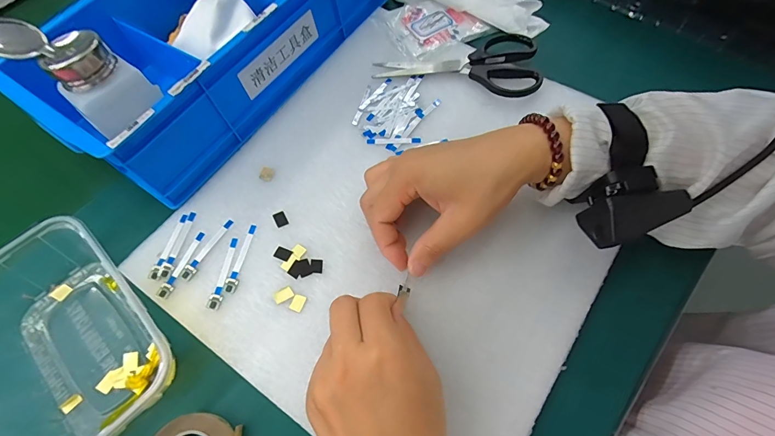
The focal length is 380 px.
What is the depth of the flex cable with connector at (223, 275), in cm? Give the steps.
Opposite edges: (238, 238), (211, 309)
True size across the view ≈ 6.2 cm
Size in the image = √((238 − 211)² + (309 − 238)²) = 76 px
Distance from the camera = focal length × true size ÷ size in the image = 380 × 6.2 ÷ 76 = 31.0 cm
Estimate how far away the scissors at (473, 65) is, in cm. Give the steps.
Opposite edges: (373, 76), (542, 77)
True size across the view ≈ 17.2 cm
Size in the image = √((542 − 373)² + (77 − 76)²) = 169 px
Distance from the camera = focal length × true size ÷ size in the image = 380 × 17.2 ÷ 169 = 38.7 cm
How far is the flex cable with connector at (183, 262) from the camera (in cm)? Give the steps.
Opposite edges: (205, 233), (160, 297)
True size across the view ≈ 6.5 cm
Size in the image = √((205 − 160)² + (297 − 233)²) = 78 px
Distance from the camera = focal length × true size ÷ size in the image = 380 × 6.5 ÷ 78 = 31.7 cm
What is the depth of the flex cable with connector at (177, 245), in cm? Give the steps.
Opposite edges: (196, 213), (162, 278)
True size across the view ≈ 6.3 cm
Size in the image = √((196 − 162)² + (278 − 213)²) = 73 px
Distance from the camera = focal length × true size ÷ size in the image = 380 × 6.3 ÷ 73 = 32.8 cm
